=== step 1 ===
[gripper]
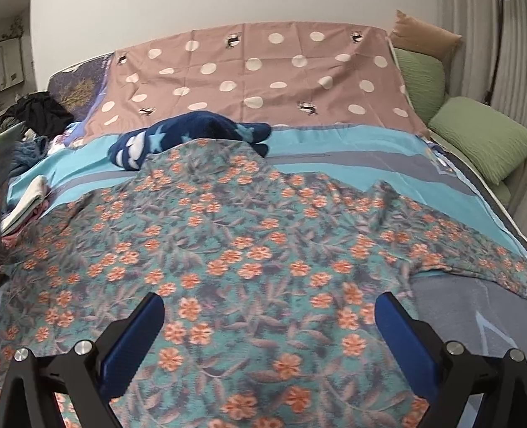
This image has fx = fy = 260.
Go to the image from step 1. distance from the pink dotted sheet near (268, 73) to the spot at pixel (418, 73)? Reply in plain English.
Approximately 30.3 inches.
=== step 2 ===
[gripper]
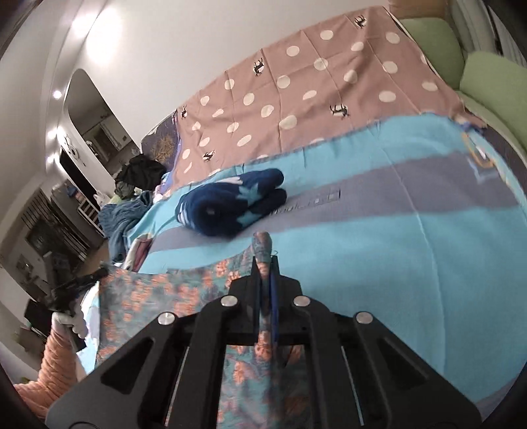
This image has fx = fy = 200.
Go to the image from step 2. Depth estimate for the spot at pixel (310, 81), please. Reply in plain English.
It's 29.7 inches away.
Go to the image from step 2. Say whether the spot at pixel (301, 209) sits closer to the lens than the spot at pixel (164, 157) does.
yes
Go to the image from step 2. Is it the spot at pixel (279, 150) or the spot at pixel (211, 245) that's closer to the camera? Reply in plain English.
The spot at pixel (211, 245), by the look of it.
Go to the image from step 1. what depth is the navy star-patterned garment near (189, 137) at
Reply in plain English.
The camera is 15.4 inches from the navy star-patterned garment near (189, 137).
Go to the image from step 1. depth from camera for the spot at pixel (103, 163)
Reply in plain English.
It's 25.7 inches away.
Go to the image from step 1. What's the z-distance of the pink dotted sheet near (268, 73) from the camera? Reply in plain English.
That's 38.7 inches.
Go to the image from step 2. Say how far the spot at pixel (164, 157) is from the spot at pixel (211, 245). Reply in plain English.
It comes to 46.9 inches.
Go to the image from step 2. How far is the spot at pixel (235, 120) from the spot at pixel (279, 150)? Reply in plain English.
Straight line: 16.2 inches.
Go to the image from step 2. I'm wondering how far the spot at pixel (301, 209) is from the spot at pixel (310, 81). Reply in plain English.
Straight line: 28.2 inches.
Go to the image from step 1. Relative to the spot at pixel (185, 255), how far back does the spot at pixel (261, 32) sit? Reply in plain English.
29.8 inches, approximately.
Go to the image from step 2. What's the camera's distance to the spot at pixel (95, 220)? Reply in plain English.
It's about 127.4 inches away.
